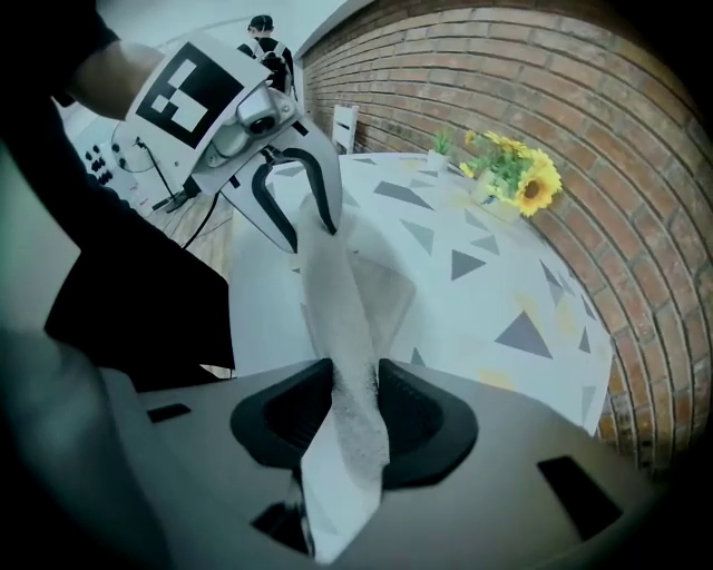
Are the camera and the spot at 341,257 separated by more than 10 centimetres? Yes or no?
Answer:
yes
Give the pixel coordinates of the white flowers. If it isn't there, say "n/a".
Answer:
n/a
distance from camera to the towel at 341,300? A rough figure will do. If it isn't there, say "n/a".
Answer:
about 13 centimetres
